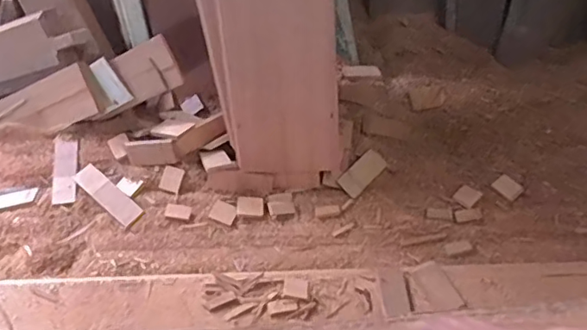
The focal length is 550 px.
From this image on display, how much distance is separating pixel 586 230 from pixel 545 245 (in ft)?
0.309

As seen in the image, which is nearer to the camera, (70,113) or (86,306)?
(86,306)

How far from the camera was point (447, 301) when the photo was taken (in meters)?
0.909

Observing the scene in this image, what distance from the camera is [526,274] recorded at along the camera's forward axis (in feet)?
3.135

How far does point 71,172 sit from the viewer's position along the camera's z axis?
1.100 meters

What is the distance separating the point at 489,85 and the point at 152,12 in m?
0.768

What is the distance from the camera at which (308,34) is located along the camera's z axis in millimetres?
895

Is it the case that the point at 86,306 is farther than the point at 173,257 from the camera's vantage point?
No

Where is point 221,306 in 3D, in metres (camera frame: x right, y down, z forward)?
(-0.118, 0.231, 0.900)

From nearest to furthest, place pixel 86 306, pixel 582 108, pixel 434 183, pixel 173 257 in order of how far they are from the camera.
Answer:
pixel 86 306
pixel 173 257
pixel 434 183
pixel 582 108

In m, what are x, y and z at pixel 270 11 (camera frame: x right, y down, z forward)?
(-0.037, -0.247, 0.877)

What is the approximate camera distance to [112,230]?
1.035m

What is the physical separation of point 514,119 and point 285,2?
0.609 metres

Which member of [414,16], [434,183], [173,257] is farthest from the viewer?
[414,16]

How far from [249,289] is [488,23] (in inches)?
33.57

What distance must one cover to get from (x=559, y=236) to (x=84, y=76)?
0.947 m

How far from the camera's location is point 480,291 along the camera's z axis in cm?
92.2

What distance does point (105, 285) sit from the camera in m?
0.912

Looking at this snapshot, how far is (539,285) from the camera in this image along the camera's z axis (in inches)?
36.75

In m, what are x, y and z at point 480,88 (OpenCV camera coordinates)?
(0.423, -0.174, 1.247)

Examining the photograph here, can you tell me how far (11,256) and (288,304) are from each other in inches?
20.60

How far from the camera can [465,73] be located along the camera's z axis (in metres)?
1.248

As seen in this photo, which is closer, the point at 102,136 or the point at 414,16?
the point at 102,136
